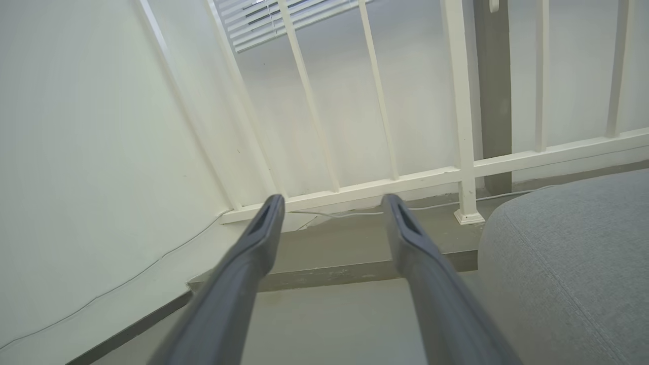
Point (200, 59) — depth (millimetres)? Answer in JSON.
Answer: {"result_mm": 795}
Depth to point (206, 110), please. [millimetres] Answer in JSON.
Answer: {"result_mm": 826}
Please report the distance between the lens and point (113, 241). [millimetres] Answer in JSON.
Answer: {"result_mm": 742}
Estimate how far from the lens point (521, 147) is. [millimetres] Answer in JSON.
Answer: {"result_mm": 805}
